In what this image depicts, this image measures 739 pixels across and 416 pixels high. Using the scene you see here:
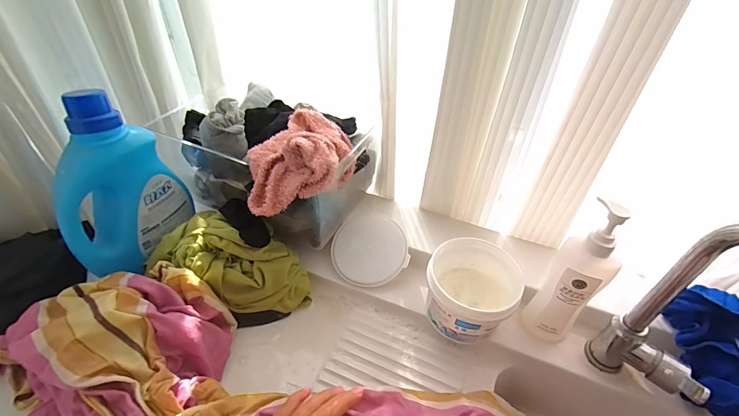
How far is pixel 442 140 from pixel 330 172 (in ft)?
0.573

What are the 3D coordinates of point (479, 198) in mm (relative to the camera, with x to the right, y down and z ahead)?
(184, -15, 605)

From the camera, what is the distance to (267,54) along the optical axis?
752 mm

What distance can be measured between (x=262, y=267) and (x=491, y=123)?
38.2 cm

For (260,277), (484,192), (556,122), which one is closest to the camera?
(556,122)

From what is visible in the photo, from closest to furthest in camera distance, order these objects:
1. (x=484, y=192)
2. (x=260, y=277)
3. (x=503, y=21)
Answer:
(x=503, y=21) → (x=260, y=277) → (x=484, y=192)

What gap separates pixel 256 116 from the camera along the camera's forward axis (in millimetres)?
630

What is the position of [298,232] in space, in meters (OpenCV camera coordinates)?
(-0.112, 0.039, 0.581)

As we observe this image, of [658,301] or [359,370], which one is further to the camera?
[359,370]

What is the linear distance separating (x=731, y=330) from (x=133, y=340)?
0.732 m

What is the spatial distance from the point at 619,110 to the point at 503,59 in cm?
14.7

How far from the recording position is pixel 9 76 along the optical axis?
1.573ft

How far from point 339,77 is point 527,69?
1.840 feet

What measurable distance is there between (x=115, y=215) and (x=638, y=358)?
742 millimetres

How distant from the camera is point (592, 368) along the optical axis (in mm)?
510

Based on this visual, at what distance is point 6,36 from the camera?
44.6 centimetres

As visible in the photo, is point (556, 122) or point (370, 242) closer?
point (556, 122)

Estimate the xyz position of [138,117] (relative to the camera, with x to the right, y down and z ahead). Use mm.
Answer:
(-410, -162, 655)

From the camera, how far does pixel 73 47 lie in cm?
53.2

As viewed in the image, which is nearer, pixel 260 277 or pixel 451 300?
pixel 451 300

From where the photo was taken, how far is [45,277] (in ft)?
1.800

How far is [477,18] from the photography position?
0.403 metres

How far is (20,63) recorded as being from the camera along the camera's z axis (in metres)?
0.477
